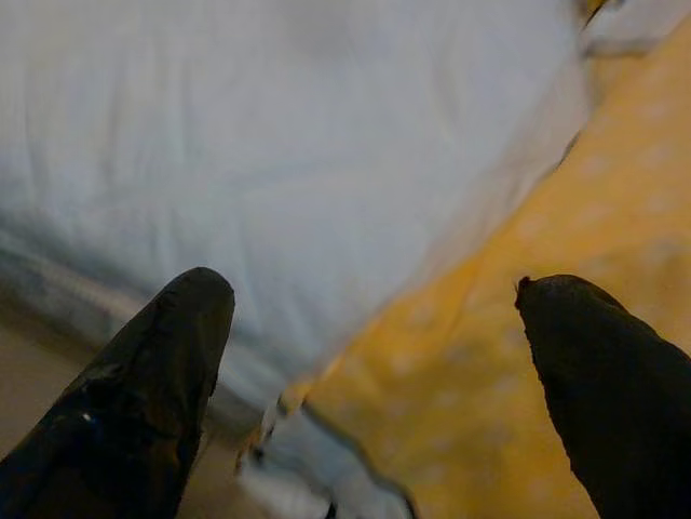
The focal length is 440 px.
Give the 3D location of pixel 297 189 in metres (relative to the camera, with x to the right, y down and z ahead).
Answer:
(-0.025, -0.038, 0.250)

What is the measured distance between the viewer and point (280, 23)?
12.14 inches

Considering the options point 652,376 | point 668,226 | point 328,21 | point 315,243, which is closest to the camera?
point 652,376

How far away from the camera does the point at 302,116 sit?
0.883 ft

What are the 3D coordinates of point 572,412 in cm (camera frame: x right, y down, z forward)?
(4.4, 2.9, 8.2)

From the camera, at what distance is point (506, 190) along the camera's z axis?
0.801 feet

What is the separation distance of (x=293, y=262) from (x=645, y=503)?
0.632ft

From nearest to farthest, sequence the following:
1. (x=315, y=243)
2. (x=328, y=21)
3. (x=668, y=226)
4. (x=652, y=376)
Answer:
(x=652, y=376) → (x=668, y=226) → (x=315, y=243) → (x=328, y=21)

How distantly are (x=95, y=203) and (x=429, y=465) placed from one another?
243mm

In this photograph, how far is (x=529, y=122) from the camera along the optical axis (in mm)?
270

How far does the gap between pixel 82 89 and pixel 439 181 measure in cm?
23.6

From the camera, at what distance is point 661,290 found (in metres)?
0.176

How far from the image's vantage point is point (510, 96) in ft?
0.922

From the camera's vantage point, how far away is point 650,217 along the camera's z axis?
18.4 centimetres

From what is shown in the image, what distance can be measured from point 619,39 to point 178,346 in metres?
0.348

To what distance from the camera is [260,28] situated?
0.999ft

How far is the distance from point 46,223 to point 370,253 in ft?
0.686

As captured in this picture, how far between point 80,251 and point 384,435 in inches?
8.59

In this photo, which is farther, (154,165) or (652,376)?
(154,165)

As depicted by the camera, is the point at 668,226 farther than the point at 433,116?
No

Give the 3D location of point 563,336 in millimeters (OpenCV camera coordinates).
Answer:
(44, 16, 86)

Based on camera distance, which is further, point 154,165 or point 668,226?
point 154,165

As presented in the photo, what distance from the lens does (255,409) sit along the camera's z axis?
0.304 metres
